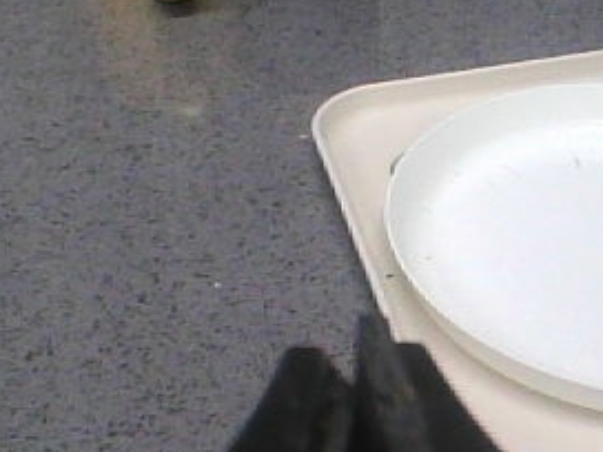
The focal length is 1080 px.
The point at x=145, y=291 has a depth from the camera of 15.9 inches.
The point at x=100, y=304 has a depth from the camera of 15.8 inches.
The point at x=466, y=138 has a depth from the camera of 17.8 inches.
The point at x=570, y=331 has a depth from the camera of 14.6 inches.
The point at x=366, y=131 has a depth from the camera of 18.9 inches.
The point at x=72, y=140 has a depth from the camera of 19.3 inches.
